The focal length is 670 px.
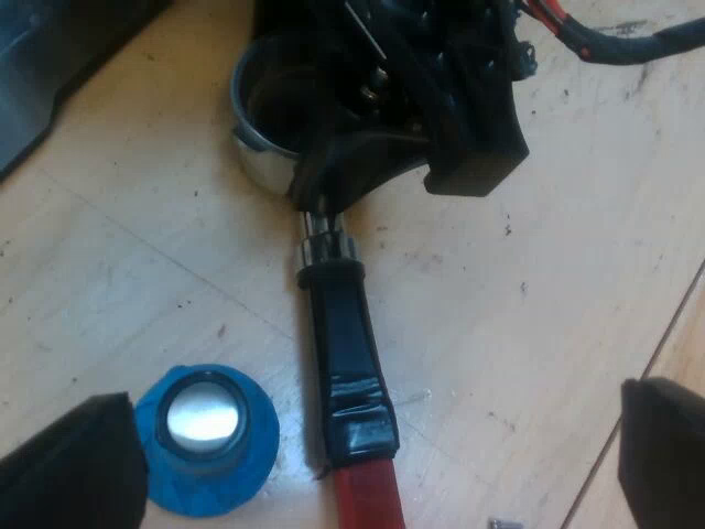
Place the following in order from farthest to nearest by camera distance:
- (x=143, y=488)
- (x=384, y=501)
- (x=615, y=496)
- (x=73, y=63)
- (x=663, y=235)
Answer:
(x=663, y=235) > (x=615, y=496) > (x=73, y=63) > (x=384, y=501) > (x=143, y=488)

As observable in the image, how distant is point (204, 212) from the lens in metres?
0.262

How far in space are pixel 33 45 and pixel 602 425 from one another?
25.0 centimetres

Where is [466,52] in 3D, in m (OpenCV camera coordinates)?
(0.026, -0.058, 0.169)

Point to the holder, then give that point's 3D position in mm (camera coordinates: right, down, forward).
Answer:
(344, 353), at (-6, 25, 230)

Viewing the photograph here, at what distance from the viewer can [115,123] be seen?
10.41 inches

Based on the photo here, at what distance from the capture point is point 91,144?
0.260m

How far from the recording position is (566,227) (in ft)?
0.970

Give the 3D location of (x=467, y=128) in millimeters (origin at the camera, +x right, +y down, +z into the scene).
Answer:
(26, -37, 164)

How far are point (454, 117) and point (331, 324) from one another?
0.095 m

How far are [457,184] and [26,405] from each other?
6.40 inches

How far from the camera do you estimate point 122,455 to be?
0.111 meters

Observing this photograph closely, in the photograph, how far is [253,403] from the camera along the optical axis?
227 mm

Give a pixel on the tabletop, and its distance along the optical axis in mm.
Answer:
[529, 331], 277 mm

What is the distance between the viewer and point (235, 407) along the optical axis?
178 mm

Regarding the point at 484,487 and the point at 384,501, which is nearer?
the point at 384,501

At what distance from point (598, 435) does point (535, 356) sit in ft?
0.129

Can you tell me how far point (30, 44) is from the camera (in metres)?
0.217

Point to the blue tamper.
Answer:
[204, 441]

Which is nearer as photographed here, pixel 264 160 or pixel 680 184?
pixel 264 160
